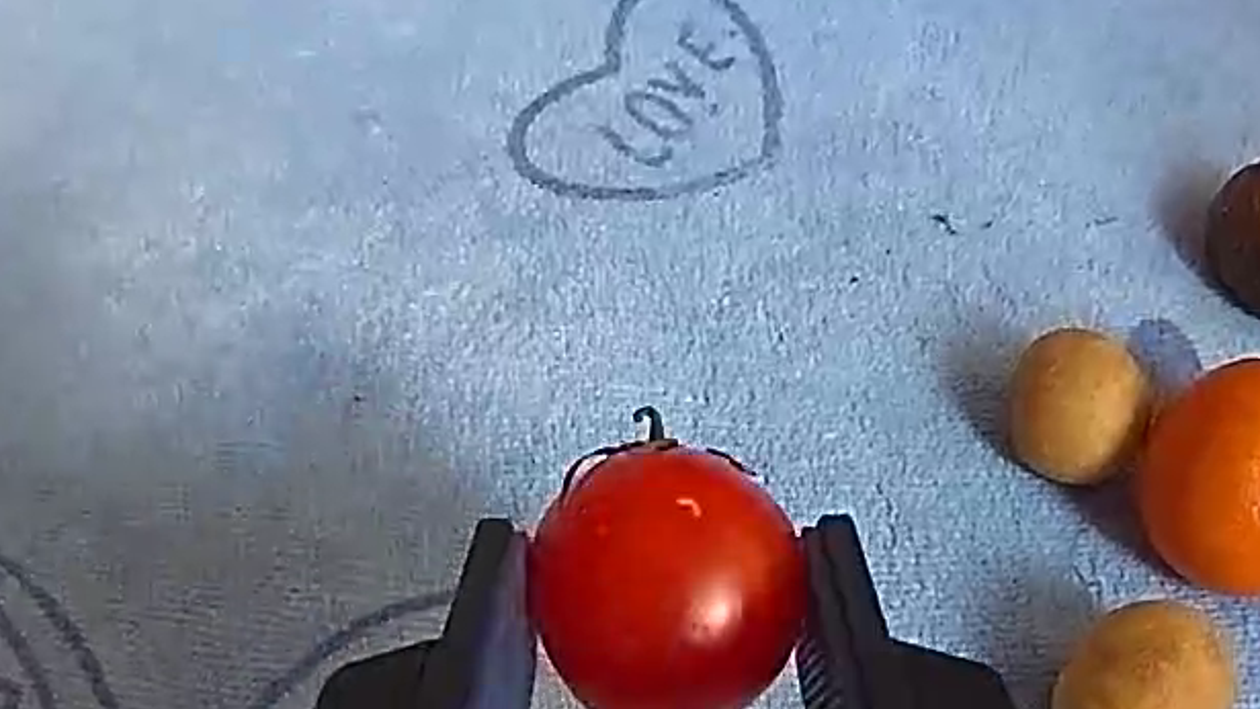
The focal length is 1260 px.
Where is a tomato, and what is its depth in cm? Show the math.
Location: (668, 589)
Edges: (562, 484), (766, 689)
Span in pixels = sqrt((766 - 562)^2 + (689 - 484)^2) = 289 px
Actual span: about 2.7 cm
Depth = focal length * actual span / span in pixels = 1260 * 2.7 / 289 = 11.8 cm
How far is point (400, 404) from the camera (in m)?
0.214
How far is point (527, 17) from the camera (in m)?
0.302
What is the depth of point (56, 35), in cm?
28.2
